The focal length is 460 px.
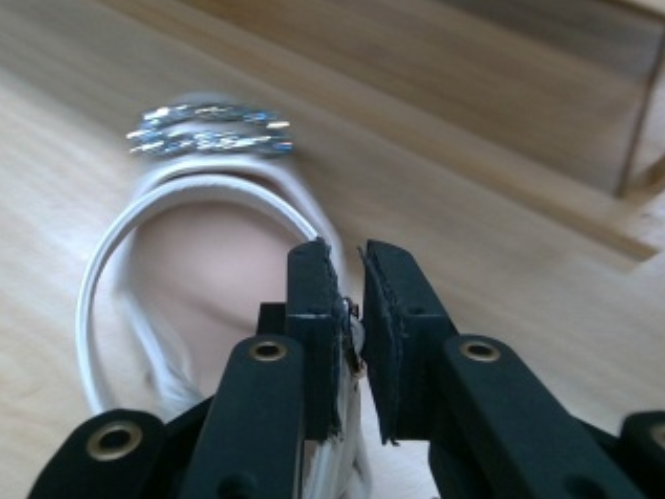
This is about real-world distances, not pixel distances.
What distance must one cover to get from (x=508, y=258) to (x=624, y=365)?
0.194 feet

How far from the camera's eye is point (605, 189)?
22.8cm

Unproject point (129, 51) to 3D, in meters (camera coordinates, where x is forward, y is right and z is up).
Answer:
(0.247, -0.114, 0.111)

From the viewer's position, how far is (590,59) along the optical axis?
0.28m

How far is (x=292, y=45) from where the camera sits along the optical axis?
25.9 centimetres

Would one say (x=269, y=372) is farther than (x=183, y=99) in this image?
No

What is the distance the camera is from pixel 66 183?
19.7 cm

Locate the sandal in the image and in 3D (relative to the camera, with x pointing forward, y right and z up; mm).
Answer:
(208, 258), at (186, -51, -4)

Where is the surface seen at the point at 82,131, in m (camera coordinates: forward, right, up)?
(0.214, -0.121, 0.058)

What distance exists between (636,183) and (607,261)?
4.6 cm

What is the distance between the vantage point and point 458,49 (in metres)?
0.27

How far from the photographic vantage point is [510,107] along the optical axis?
0.25 m

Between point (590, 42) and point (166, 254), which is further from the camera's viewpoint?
point (590, 42)

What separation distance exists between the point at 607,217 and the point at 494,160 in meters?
0.06

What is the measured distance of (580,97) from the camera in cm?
26.3

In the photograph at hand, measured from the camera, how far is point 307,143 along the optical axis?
226 mm

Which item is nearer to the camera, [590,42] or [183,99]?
[183,99]

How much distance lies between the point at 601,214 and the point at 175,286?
191 millimetres
